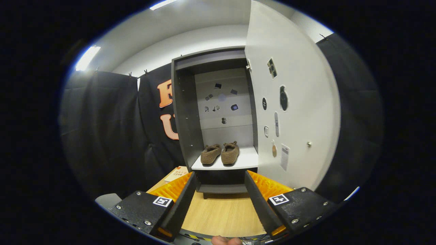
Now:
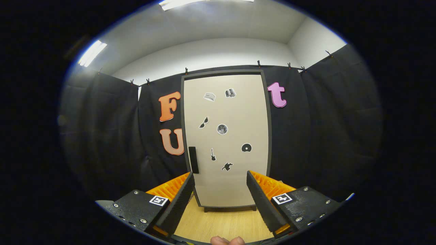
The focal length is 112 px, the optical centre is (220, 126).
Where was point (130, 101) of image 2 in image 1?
[130, 92]
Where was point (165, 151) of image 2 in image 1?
[167, 137]
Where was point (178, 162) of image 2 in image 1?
[180, 148]
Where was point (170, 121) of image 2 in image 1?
[169, 107]
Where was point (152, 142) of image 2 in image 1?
[154, 129]
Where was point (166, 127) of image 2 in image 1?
[166, 112]
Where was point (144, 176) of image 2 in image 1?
[148, 165]
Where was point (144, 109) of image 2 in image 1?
[144, 98]
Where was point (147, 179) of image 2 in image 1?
[151, 167]
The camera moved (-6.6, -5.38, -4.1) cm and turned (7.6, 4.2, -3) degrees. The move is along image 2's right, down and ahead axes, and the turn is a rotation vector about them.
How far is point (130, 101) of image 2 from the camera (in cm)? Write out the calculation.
Same point in image 1: (130, 92)
Lens distortion: too large to triangulate
Estimated depth ≈ 92.3 cm
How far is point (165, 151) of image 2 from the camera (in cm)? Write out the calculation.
Same point in image 1: (167, 137)
Lens distortion: too large to triangulate
Estimated depth ≈ 102.0 cm
